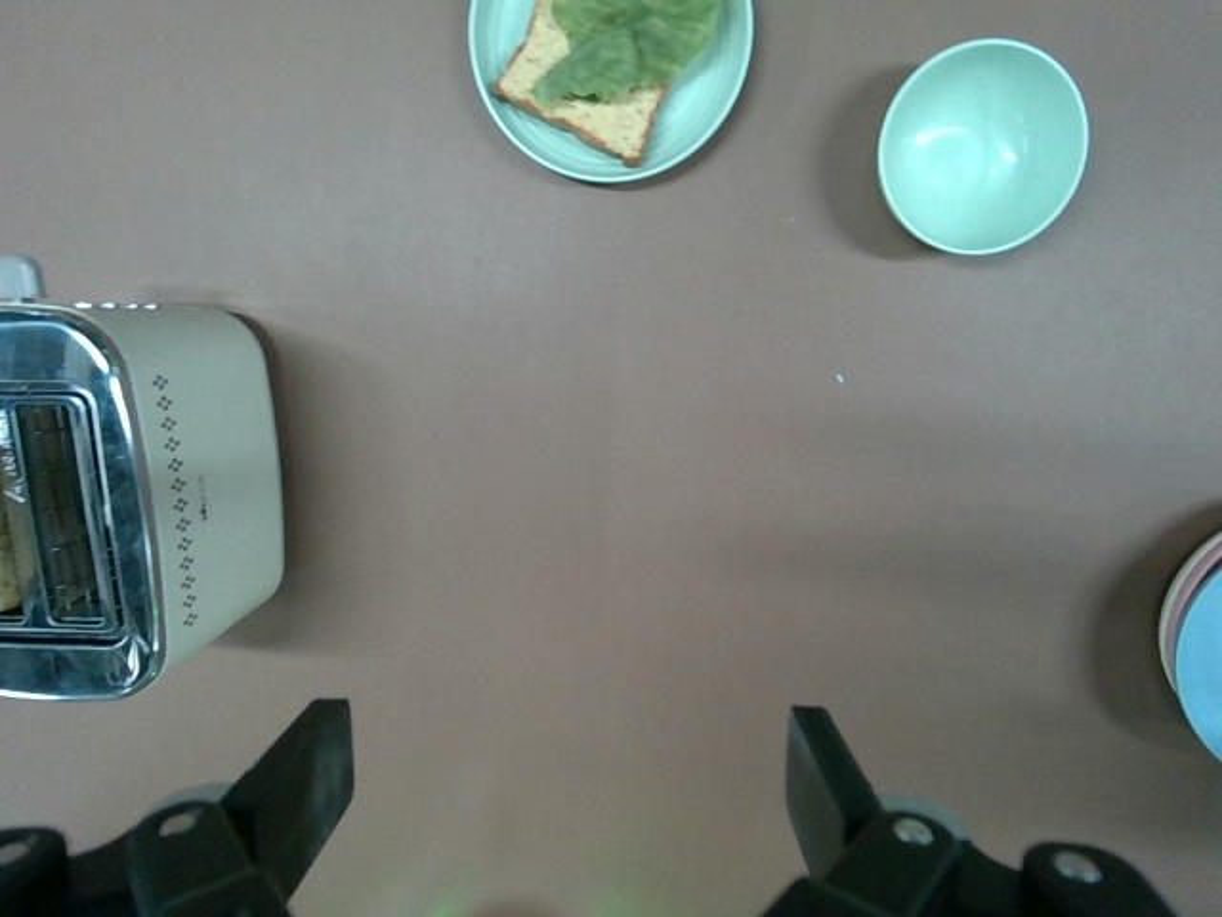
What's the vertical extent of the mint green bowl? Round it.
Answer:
0.05 meters
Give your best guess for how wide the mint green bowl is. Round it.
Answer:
0.13 meters
